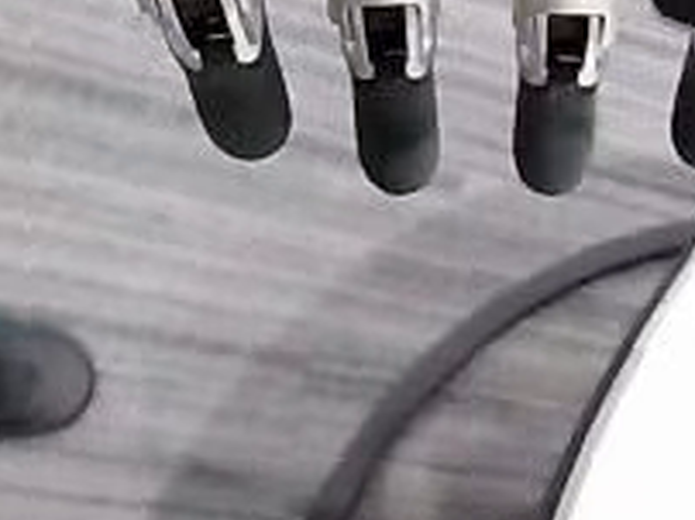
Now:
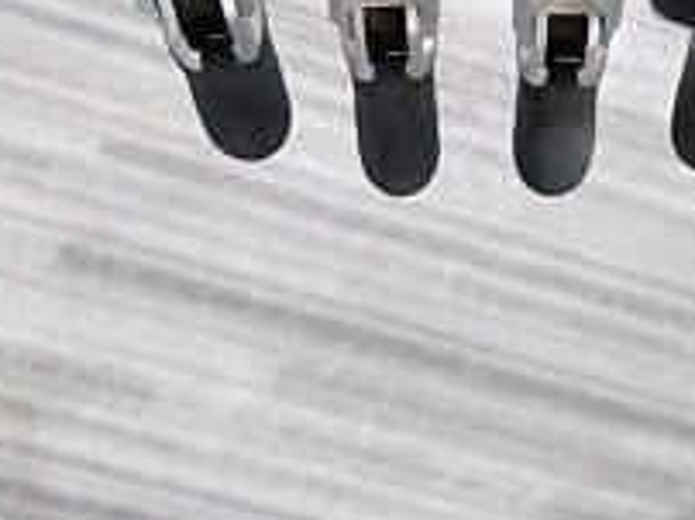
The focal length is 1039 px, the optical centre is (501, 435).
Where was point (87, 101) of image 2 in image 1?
out of view
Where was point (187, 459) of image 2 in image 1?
out of view
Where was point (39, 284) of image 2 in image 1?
out of view
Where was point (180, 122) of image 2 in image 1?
out of view
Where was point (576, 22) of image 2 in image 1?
on the gripper
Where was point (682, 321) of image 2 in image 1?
hidden
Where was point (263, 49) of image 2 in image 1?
on the gripper
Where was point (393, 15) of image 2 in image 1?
on the gripper
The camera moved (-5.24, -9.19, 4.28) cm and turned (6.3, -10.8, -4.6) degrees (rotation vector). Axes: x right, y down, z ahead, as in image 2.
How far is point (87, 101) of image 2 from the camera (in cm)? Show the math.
Match in image 1: out of view, so can't triangulate
Depth by eye ≈ 58.5 cm
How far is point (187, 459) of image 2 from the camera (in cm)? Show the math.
Match in image 1: out of view, so can't triangulate
Depth by eye ≈ 56.0 cm
